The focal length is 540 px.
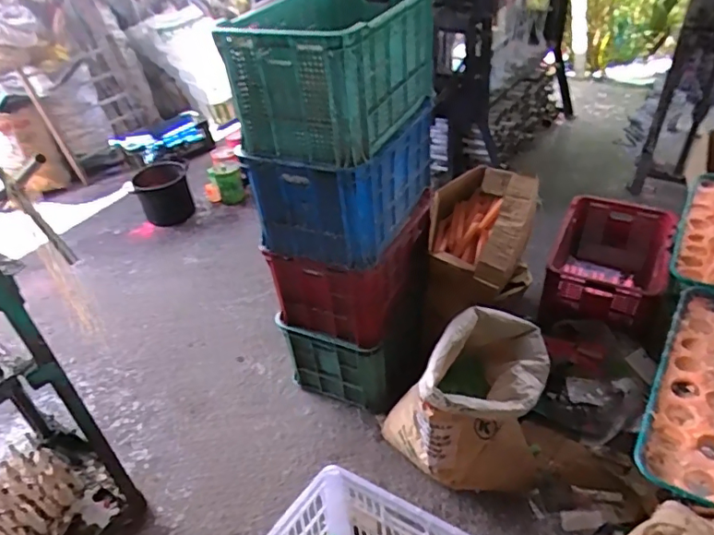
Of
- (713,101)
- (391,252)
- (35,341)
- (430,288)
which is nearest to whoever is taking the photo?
(35,341)

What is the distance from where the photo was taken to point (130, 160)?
265.5 centimetres

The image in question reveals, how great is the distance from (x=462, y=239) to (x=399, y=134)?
435 millimetres

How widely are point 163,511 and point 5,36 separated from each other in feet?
6.365

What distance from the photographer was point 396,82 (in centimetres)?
127.9

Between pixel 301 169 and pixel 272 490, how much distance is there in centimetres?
83.6

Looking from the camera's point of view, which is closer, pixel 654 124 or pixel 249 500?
pixel 249 500

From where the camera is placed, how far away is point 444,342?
1.215 m

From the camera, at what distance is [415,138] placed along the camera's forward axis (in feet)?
4.606

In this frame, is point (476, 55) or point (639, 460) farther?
point (476, 55)

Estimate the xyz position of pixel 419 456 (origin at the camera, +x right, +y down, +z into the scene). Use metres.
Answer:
(0.153, 0.462, 1.315)

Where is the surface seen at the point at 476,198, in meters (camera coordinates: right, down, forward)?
(0.382, -0.220, 1.717)

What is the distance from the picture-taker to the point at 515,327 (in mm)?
1381

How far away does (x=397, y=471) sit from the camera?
1.439 m

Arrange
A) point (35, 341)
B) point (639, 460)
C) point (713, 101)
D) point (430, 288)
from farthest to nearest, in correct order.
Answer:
point (713, 101) > point (430, 288) > point (35, 341) > point (639, 460)

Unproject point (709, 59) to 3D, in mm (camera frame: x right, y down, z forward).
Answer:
(1383, -815, 2102)

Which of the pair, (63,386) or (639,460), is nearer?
(639,460)

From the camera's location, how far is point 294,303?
1476 mm

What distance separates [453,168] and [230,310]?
4.278ft

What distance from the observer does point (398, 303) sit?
1.544 metres

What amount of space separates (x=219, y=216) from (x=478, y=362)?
1350 millimetres

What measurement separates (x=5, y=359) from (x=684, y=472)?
1202 mm

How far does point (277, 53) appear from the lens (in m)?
1.080
